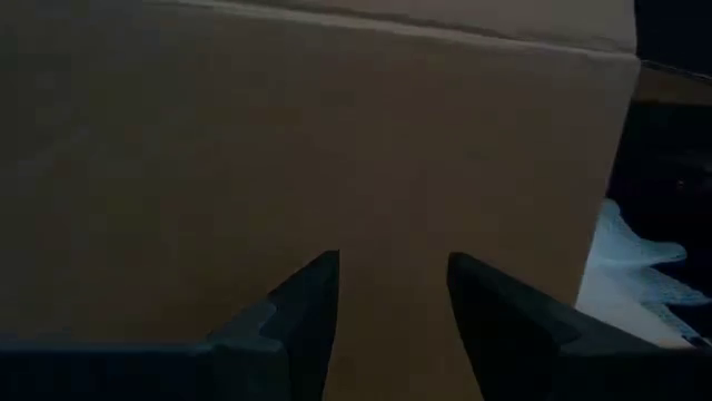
- Looking at this photo, what's the depth of the spot at pixel column 594, row 342? (in centimetres) Leave out the unit.
= 5.6
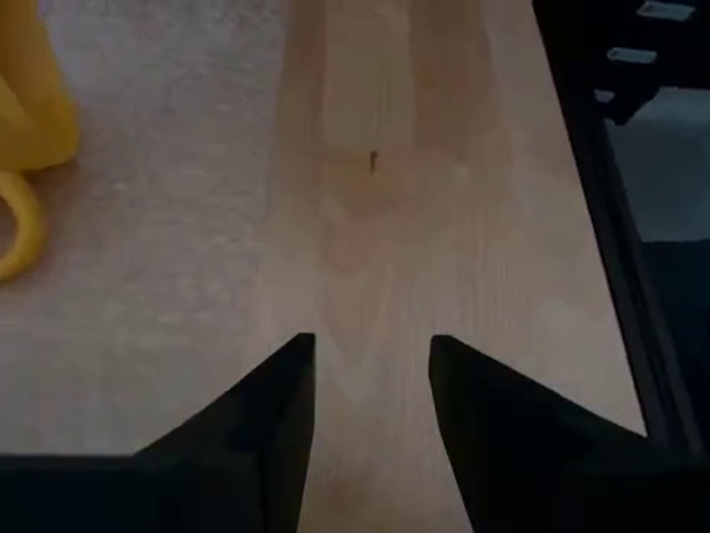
- Looking at this photo, what's the depth of the spot at pixel column 219, row 373? (in centimetres) Leave out the unit.
= 16.5
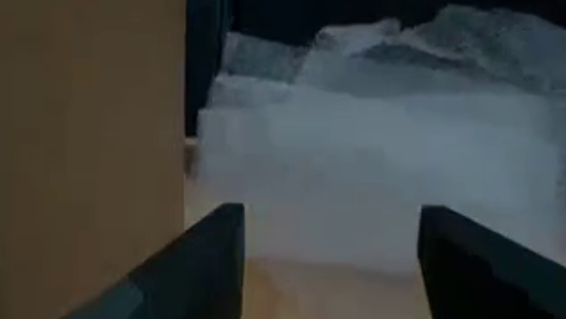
- Looking at this photo, what's the depth of the spot at pixel column 93, row 6? (in centimetres) Leave out the unit.
= 18.6
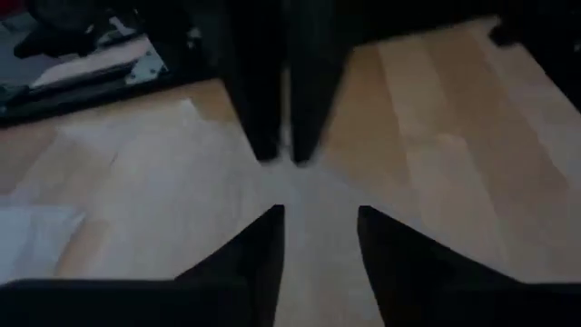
- Looking at this photo, what's the depth of the spot at pixel column 144, row 245? (in centimetres) Leave out the unit.
= 24.6
